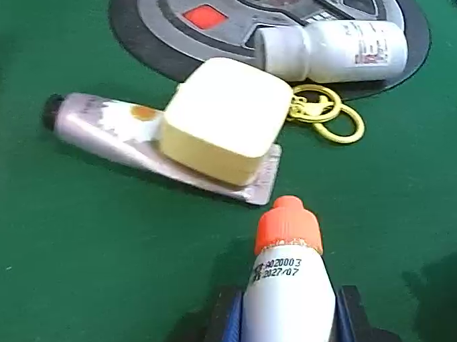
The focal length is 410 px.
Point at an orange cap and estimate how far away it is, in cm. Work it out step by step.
Position in the image: (289, 228)
Edges: (258, 225), (317, 223)
Apparent size = √((317 - 258)² + (225 - 223)²) = 59 px
True size ≈ 1.9 cm
Distance = focal length × true size / apparent size = 410 × 1.9 / 59 = 13.2 cm
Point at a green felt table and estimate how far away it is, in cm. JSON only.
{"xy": [57, 263], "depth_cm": 14.7}
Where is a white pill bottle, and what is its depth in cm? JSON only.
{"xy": [335, 49], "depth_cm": 19.9}
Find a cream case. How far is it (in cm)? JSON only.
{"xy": [224, 122], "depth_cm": 16.2}
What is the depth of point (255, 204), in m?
0.175
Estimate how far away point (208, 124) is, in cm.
15.9
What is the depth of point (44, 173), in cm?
16.8
